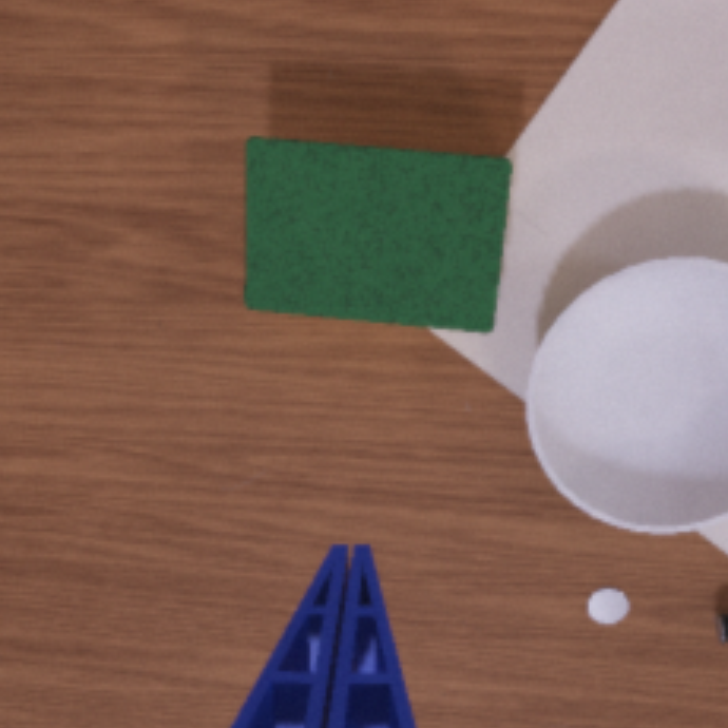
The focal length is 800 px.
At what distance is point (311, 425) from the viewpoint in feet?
1.286

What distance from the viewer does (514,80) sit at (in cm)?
34.3

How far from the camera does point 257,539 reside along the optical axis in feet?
1.349

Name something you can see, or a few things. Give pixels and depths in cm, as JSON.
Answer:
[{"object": "coin", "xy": [609, 606], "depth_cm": 38.4}, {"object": "bowl", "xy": [672, 394], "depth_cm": 35.3}, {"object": "sponge", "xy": [375, 232], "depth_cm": 32.8}]

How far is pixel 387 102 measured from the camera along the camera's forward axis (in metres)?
0.353

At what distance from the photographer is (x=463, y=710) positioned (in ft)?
1.359

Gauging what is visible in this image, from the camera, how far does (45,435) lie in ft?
1.370

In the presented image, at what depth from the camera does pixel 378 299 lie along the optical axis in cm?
33.4

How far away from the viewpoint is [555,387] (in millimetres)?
353
